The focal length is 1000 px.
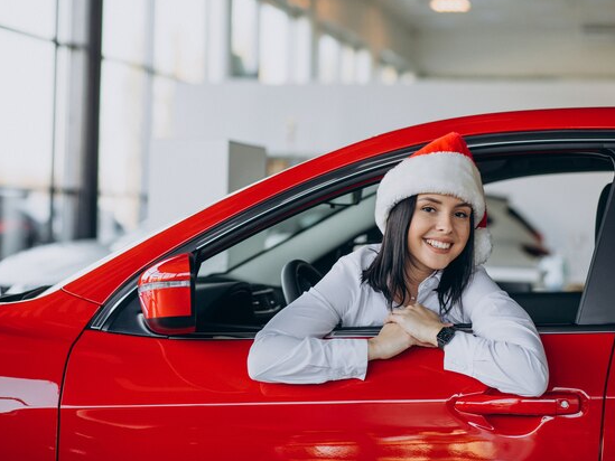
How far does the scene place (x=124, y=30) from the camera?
12.1 m

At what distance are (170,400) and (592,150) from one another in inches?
36.2

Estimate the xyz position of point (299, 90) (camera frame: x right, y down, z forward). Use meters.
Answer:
(-0.09, -1.63, 11.64)

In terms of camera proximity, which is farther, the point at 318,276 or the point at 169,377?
the point at 318,276

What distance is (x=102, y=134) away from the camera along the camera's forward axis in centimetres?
1191

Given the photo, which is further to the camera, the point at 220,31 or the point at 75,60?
the point at 220,31

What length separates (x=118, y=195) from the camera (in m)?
12.4

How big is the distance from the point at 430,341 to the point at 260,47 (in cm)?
1423

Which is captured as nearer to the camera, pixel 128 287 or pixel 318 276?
pixel 128 287

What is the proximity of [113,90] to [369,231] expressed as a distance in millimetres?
9603

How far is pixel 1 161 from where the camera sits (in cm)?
984

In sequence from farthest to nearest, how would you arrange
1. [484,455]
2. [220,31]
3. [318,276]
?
[220,31] > [318,276] > [484,455]

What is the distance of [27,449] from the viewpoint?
183 centimetres

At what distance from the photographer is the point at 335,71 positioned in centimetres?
1946

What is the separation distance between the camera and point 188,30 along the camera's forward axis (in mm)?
13687

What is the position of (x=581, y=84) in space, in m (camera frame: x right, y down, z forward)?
(3.03, -1.61, 11.00)

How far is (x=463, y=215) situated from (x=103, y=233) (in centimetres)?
1039

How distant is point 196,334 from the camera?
190 cm

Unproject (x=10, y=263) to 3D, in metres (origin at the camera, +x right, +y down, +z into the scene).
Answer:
(-1.98, 0.22, 6.72)

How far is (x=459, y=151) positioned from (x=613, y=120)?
0.99 ft

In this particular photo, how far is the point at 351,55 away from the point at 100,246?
13.9 m

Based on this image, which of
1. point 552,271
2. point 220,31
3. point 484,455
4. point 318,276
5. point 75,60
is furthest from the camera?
point 220,31

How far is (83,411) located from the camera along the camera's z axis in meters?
1.82
